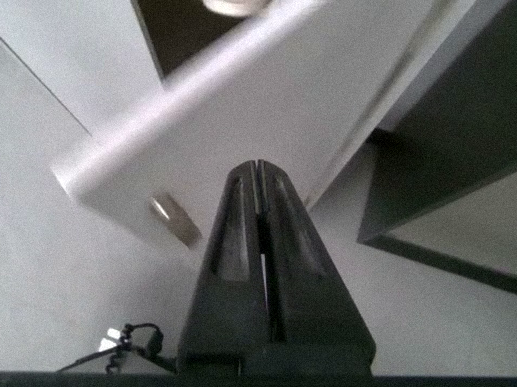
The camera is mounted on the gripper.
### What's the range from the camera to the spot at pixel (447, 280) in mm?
approximately 915 millimetres

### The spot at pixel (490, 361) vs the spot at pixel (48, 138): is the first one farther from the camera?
no

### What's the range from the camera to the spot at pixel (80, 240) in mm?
approximately 937 millimetres

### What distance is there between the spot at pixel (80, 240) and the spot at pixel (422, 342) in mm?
approximately 915 millimetres

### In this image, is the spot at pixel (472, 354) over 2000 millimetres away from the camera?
no

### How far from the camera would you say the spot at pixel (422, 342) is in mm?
approximately 880 millimetres

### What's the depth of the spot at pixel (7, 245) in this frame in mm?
approximately 938 millimetres

